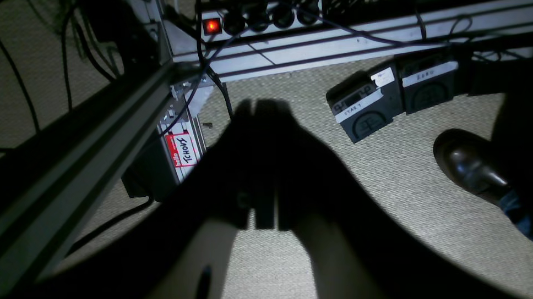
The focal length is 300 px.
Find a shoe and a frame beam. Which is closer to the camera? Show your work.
Shoe: at (468, 162), depth ~ 63.6 cm
Frame beam: at (56, 160), depth ~ 23.3 cm
Compare the depths: 23.3 < 63.6
Answer: frame beam
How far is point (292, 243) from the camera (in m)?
0.84
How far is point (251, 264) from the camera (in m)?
0.86
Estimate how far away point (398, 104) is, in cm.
61.0
